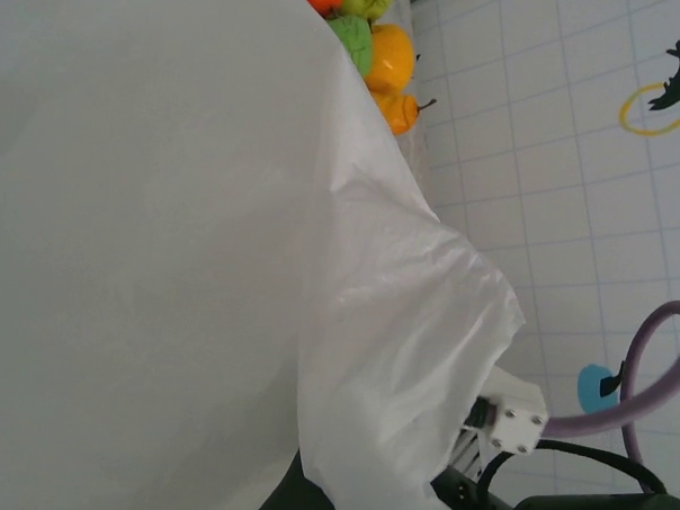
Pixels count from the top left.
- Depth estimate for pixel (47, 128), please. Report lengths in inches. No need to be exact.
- About 9 inches.
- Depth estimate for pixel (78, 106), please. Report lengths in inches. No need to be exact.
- About 9 inches.
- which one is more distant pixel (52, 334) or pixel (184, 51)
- Pixel (184, 51).
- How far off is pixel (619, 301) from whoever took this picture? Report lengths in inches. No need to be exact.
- About 24 inches.
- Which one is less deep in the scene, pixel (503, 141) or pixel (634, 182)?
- Pixel (634, 182).
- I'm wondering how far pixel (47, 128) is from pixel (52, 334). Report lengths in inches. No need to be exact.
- About 4 inches.
